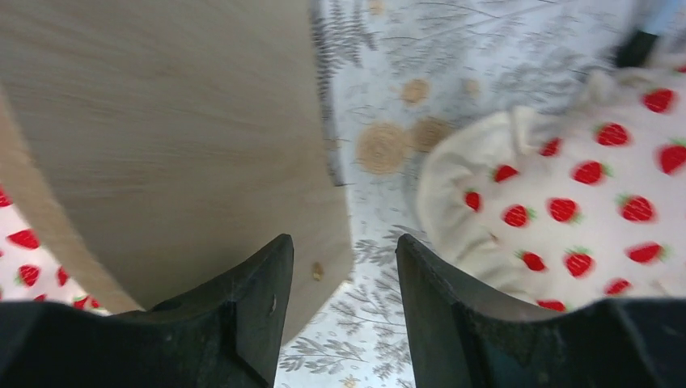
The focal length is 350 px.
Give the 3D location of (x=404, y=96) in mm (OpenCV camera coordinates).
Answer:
(50, -86, 297)

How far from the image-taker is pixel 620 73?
0.819 feet

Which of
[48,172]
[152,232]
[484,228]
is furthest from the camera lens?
[484,228]

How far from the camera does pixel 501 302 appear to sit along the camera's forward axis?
0.07m

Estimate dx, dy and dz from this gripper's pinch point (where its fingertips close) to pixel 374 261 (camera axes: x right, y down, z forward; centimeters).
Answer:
(2.6, 3.9, 16.4)

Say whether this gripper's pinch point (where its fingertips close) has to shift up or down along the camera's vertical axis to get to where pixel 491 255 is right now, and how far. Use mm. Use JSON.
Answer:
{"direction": "down", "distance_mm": 26}

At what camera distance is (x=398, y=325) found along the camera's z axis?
0.31m

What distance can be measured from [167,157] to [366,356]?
0.27 m

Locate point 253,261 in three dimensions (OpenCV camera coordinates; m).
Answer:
(-0.029, 0.020, 0.109)

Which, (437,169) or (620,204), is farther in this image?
(437,169)

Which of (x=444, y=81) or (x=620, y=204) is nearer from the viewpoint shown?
(x=620, y=204)

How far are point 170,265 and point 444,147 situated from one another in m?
0.21

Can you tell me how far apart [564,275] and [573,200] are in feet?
0.17

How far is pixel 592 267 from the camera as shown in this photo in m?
0.22

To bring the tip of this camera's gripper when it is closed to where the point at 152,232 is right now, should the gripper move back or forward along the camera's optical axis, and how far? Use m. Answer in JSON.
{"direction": "back", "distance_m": 0.036}

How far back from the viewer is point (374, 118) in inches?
12.00

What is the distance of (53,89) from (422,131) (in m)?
0.25

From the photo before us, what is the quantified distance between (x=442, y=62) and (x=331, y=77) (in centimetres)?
9.6

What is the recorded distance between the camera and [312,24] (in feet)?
1.02

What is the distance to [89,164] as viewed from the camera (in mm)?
95

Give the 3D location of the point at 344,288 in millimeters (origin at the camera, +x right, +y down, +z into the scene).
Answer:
(-2, 84, 322)

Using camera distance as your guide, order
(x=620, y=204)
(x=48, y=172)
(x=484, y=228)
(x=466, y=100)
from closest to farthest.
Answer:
(x=48, y=172), (x=620, y=204), (x=484, y=228), (x=466, y=100)

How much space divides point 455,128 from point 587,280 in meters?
0.14

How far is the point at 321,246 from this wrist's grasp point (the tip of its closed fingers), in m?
0.11

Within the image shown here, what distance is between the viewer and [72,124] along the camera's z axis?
0.09m

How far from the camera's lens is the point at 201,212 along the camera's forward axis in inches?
5.36

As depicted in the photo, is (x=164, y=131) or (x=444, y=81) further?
(x=444, y=81)
